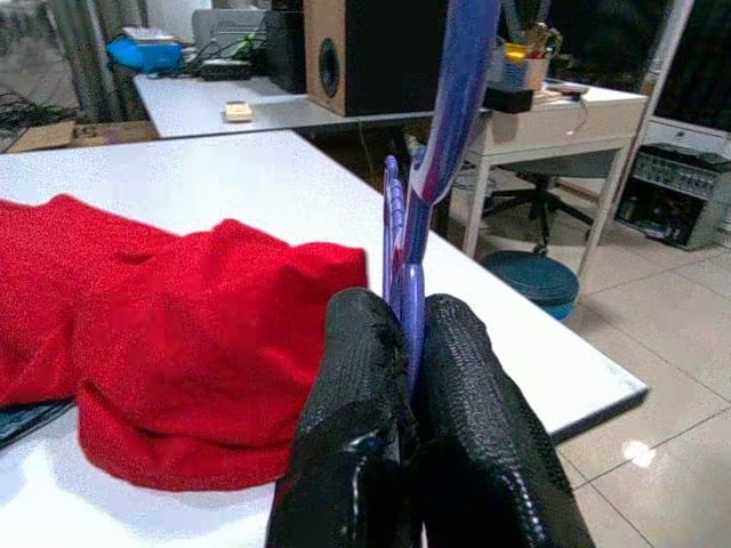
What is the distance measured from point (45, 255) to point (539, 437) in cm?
36.0

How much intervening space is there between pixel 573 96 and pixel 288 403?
1.150 m

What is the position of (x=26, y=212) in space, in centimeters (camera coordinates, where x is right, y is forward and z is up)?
(-32.5, 43.6, 5.6)

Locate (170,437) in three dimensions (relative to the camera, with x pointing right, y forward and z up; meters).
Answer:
(-0.100, 0.233, -0.085)

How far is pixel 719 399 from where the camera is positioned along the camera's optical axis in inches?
43.73

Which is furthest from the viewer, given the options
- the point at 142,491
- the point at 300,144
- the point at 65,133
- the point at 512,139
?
the point at 65,133

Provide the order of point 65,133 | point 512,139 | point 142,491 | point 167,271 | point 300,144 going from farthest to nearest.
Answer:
point 65,133 > point 512,139 > point 300,144 > point 167,271 > point 142,491

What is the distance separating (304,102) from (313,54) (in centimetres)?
10.4

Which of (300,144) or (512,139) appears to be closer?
(300,144)

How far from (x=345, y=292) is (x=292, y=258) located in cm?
15.3

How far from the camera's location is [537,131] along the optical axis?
107.8 cm

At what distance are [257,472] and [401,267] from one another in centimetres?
18.3

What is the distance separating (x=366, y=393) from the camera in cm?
6.2

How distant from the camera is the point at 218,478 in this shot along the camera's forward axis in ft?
0.713

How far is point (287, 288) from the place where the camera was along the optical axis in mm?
228

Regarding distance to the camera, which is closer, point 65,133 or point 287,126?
point 287,126

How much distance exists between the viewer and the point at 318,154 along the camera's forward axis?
2.441 ft

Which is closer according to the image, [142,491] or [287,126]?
[142,491]

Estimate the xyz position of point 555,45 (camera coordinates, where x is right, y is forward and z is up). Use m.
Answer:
(0.446, 1.066, 0.532)

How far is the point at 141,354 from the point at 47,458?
0.068m

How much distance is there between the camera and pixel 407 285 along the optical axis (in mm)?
78

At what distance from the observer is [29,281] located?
0.967ft

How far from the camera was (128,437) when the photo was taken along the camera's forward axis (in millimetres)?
234
